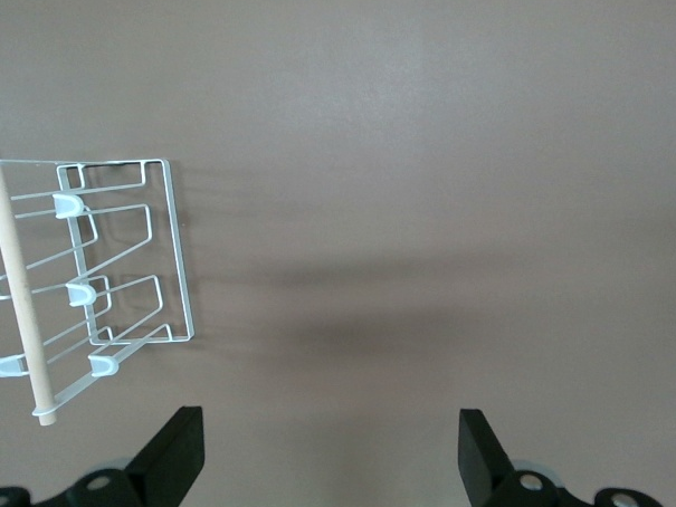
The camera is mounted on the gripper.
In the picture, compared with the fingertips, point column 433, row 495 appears lower.
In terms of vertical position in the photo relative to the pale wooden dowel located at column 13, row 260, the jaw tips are further down.
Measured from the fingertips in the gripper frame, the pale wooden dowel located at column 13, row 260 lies 11 in to the left, 1 in up and 8 in forward.
